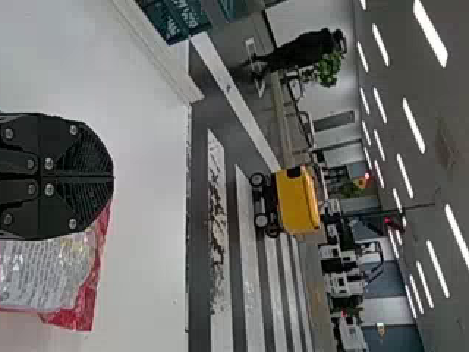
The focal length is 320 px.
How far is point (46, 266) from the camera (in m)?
0.241
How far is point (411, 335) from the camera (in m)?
10.779
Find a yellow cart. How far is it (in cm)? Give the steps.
Position in the image: (285, 195)
Edges: (280, 171), (288, 234)
Span in pixels = sqrt((288 - 280)^2 + (234 - 171)^2) = 64 px
Real span ≈ 74.9 cm
Distance from the camera = focal length * real span / span in pixels = 320 * 74.9 / 64 = 374.5 cm
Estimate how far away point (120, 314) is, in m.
0.390
